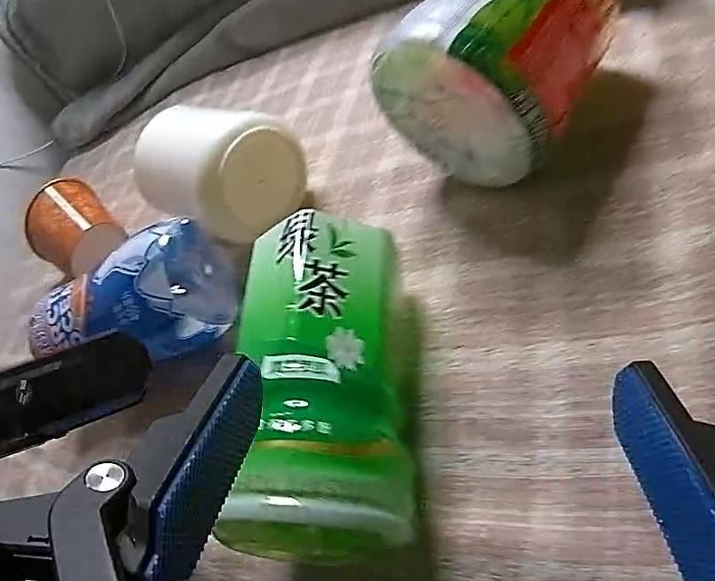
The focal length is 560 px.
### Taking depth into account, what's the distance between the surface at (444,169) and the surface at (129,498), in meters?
0.221 meters.

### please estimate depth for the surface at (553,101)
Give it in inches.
7.5 inches.

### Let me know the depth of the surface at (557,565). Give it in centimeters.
14.8 centimeters.

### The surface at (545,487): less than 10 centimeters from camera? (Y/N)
N.

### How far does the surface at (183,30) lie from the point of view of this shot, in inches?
19.3 inches.

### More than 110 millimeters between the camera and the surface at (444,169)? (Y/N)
Y.

